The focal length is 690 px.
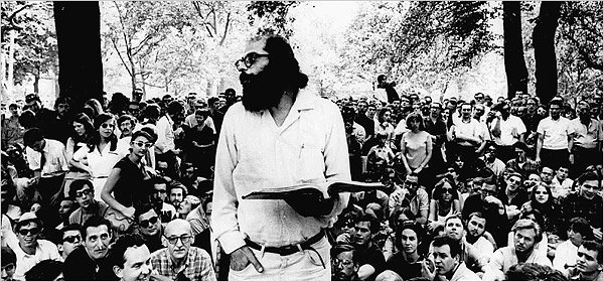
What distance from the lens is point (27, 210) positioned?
3.91 m

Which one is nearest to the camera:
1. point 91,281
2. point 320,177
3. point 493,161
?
point 320,177

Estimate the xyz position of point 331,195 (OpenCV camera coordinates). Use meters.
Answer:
(0.08, 0.16, 1.97)

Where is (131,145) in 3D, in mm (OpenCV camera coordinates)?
(-970, 26, 3936)

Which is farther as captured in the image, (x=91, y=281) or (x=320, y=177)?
(x=91, y=281)

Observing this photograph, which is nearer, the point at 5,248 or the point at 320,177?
the point at 320,177

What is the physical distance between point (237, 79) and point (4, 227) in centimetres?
153

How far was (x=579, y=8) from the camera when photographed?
13.9 ft

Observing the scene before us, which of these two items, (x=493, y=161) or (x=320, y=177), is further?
(x=493, y=161)

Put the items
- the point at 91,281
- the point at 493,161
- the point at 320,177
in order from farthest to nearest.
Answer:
the point at 493,161
the point at 91,281
the point at 320,177

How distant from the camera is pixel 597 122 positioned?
4324 mm

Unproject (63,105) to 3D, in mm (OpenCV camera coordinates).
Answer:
(-1366, -205, 3973)

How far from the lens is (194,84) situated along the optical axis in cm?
397

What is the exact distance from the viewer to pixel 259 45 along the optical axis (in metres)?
2.33

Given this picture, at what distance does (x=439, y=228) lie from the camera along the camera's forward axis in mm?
4105

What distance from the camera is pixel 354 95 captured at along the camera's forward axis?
3918 millimetres

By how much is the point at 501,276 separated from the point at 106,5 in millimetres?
2721

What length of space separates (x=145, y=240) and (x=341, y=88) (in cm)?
138

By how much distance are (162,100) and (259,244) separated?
2.15 m

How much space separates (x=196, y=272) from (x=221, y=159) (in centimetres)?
181

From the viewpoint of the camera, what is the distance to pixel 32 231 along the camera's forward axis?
3824 mm

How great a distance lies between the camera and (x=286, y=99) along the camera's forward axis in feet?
7.08

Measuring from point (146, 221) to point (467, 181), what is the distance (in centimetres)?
197
